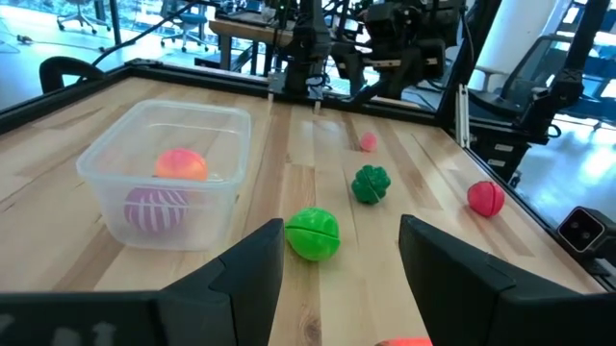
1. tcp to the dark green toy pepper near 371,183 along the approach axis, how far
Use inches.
10.5 in.
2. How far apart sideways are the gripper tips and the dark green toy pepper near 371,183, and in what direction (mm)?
63 mm to the right.
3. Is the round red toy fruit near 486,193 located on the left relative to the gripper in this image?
No.
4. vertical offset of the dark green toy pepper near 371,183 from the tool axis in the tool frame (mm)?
85 mm down.
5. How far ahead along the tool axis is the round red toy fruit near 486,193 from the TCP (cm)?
29.4 cm.
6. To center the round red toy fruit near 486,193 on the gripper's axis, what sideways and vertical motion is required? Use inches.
9.0 in to the right; 4.4 in down.
